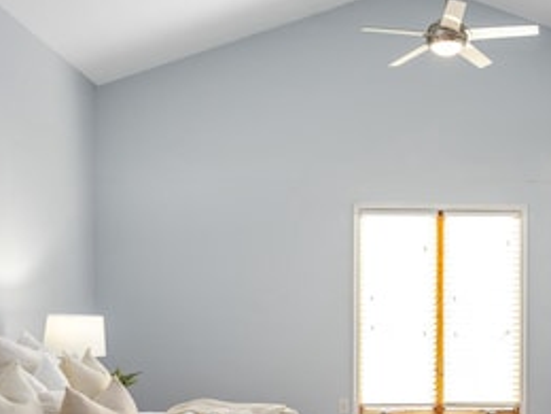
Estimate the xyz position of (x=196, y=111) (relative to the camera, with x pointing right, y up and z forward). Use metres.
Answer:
(-0.66, 0.80, 6.64)

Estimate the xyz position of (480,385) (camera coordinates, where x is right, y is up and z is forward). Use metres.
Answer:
(1.78, -1.54, 6.18)

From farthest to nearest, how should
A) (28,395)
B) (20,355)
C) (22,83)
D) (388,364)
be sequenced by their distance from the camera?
1. (388,364)
2. (22,83)
3. (20,355)
4. (28,395)

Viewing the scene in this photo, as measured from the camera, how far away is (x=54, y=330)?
509cm

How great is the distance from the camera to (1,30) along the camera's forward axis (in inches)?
198

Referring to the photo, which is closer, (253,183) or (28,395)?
(28,395)

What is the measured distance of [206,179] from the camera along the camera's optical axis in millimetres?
6557

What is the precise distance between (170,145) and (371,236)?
1.90 m

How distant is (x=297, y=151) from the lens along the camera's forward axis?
21.4 feet

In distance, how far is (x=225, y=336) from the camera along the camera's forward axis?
637cm

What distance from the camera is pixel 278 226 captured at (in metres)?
6.44

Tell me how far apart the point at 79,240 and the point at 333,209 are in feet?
6.92

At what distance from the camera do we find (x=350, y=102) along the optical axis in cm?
651

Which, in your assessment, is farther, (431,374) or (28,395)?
(431,374)

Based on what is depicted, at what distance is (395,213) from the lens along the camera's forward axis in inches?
253

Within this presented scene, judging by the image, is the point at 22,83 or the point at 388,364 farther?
the point at 388,364

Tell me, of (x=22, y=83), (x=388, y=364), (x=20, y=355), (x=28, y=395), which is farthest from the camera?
(x=388, y=364)

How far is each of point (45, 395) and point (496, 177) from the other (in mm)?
4250

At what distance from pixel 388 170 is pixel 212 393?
2442 millimetres

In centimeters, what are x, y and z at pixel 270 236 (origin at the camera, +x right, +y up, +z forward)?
(-3, -26, 644)

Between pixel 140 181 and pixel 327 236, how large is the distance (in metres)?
1.67

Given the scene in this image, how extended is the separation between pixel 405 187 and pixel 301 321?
1458mm

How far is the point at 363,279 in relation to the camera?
6376 mm
